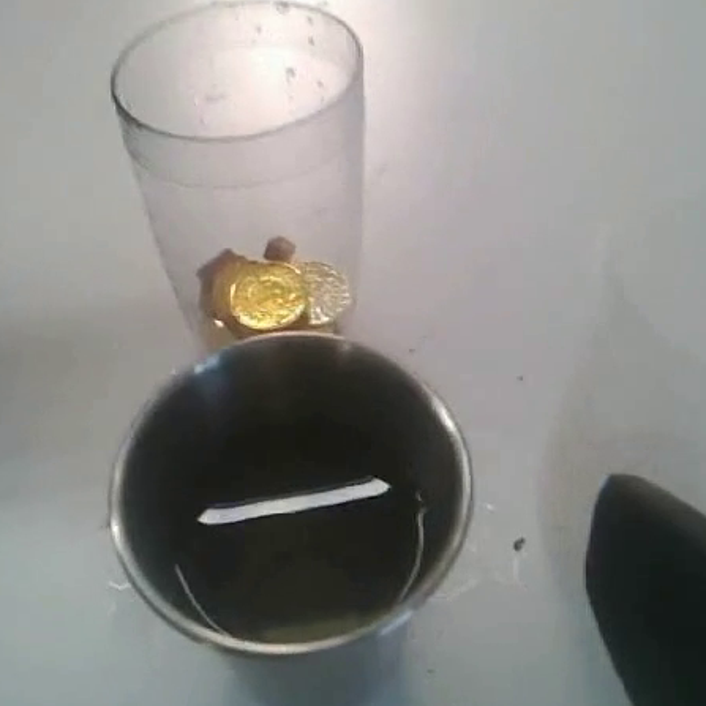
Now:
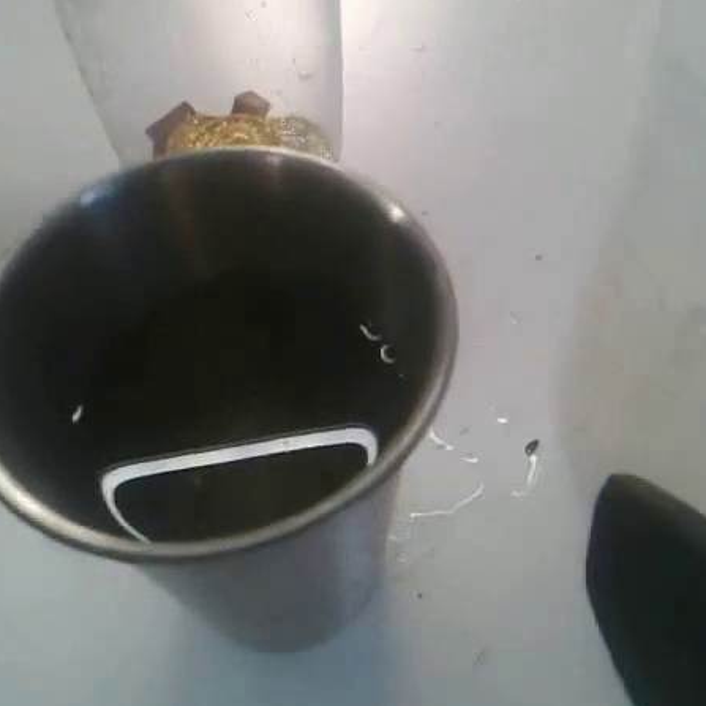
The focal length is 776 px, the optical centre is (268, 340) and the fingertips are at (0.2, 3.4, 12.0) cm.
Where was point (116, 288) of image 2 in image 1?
[212, 429]
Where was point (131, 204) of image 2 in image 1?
[230, 372]
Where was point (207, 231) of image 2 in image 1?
[282, 387]
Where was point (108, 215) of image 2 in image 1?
[213, 379]
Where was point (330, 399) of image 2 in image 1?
[366, 515]
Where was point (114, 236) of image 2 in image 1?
[216, 392]
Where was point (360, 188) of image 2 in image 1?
[411, 380]
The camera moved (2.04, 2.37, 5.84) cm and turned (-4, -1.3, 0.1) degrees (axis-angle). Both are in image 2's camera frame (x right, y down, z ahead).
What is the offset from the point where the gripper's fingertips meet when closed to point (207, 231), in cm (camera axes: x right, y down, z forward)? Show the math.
Match in image 1: (282, 387)
Lens distortion: small
Without the rotation = (282, 387) rotated by (4, 1.3, -0.1) degrees = (300, 333)
Disparity in y = 333 − 231 = 102 px
Pixels from centre = 333 − 340 = -7 px
Depth = (focal length × move down − pixels from centre × move ahead) ÷ disparity = (776 × 2.37 − (-7) × 5.84) ÷ 102 = (1839.12 − (-40.88)) ÷ 102 = 1880 ÷ 102 = 18.4 cm
Right of the camera = (x − centre x) × depth ÷ focal length = (207 − 268) × 18.4 ÷ 776 = -1.4 cm
Down from the camera = (y − centre y) × depth ÷ focal length = (231 − 340) × 18.4 ÷ 776 = -2.6 cm
From the fingertips = (right, down, depth) − fingertips = (-1.4, -2.6, 18.4) − (0.2, 3.4, 12.0) = (-1.6, -6.0, 6.4) cm
Is that point where the fingertips would close? no
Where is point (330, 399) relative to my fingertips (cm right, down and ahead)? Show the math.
Match in image 1: (366, 515)
Lens distortion: small
Without the rotation = (366, 515) rotated by (4, 1.3, -0.1) degrees = (383, 459)
Disparity in y = 459 − 399 = 60 px
Pixels from centre = 459 − 340 = 119 px
Depth = (focal length × move down − pixels from centre × move ahead) ÷ disparity = (776 × 2.37 − 119 × 5.84) ÷ 60 = (1839.12 − 694.96) ÷ 60 = 1144.16 ÷ 60 = 19.1 cm
Right of the camera = (x − centre x) × depth ÷ focal length = (330 − 268) × 19.1 ÷ 776 = 1.5 cm
Down from the camera = (y − centre y) × depth ÷ focal length = (399 − 340) × 19.1 ÷ 776 = 1.5 cm
From the fingertips = (right, down, depth) − fingertips = (1.5, 1.5, 19.1) − (0.2, 3.4, 12.0) = (1.3, -1.9, 7.1) cm
Is that point where the fingertips would close? no
